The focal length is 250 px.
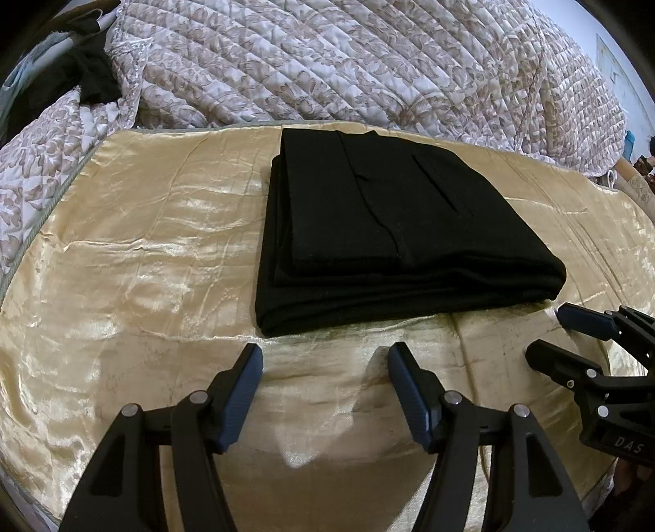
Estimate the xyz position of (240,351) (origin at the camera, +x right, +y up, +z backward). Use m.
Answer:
(-0.043, -0.036, -0.121)

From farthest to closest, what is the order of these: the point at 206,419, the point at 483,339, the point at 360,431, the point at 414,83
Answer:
the point at 414,83 → the point at 483,339 → the point at 360,431 → the point at 206,419

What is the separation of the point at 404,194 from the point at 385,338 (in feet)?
0.321

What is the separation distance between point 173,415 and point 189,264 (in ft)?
0.404

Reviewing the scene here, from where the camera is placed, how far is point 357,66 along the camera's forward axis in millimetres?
291

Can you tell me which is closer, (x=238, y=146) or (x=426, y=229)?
(x=426, y=229)

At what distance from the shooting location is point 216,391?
0.079 m

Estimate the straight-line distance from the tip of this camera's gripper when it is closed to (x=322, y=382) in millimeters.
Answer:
23

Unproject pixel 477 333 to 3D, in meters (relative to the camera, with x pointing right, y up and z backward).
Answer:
(0.087, -0.030, -0.122)

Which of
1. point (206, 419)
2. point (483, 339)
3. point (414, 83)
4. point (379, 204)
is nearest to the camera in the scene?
point (206, 419)

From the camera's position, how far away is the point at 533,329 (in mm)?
120

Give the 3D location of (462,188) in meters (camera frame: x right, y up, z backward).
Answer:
(0.114, 0.076, -0.174)

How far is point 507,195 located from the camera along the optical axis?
22.7 cm

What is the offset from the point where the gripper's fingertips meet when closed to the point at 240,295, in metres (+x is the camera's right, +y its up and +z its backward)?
(-0.050, 0.026, -0.015)

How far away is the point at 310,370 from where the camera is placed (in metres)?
0.115

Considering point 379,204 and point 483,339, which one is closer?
point 483,339

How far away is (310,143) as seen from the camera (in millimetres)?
189

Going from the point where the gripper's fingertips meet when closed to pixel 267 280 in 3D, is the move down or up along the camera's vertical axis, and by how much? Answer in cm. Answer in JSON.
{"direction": "up", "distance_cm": 3.5}

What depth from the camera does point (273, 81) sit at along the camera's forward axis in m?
0.294

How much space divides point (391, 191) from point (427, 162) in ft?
0.246

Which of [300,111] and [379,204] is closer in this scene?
[379,204]

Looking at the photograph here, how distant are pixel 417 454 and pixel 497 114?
57.9 cm

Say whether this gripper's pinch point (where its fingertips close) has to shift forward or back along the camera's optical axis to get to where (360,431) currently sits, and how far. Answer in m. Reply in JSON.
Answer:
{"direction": "back", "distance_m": 0.035}

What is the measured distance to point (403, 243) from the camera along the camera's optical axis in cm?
12.0

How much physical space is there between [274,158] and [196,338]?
19.8 cm

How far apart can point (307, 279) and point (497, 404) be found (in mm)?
120

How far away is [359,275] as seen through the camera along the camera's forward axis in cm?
12.1
